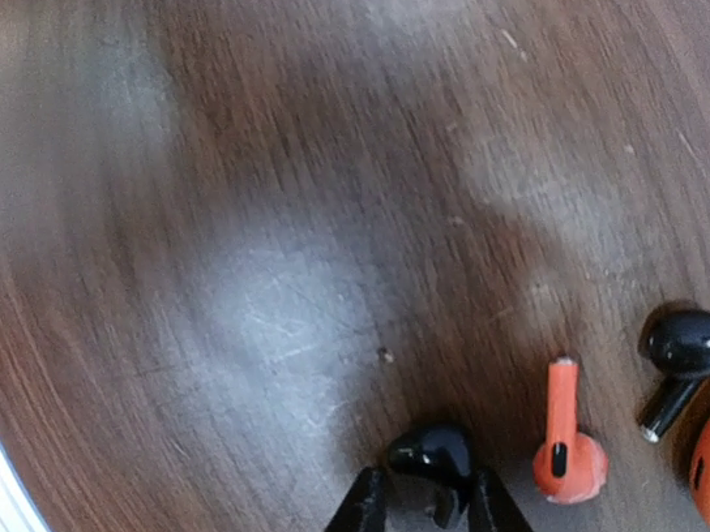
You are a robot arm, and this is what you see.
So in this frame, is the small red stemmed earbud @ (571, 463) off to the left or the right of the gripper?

right

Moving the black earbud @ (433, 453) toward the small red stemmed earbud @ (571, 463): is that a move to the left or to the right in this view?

right

